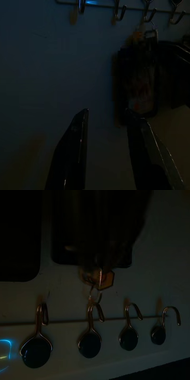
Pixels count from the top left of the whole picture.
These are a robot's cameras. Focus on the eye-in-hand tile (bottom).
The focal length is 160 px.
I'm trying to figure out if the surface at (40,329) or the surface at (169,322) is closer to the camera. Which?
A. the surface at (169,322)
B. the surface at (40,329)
B

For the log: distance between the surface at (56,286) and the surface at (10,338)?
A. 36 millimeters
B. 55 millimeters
B

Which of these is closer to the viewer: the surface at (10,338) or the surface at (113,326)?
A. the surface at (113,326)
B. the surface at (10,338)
B

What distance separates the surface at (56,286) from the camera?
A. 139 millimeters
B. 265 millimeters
A

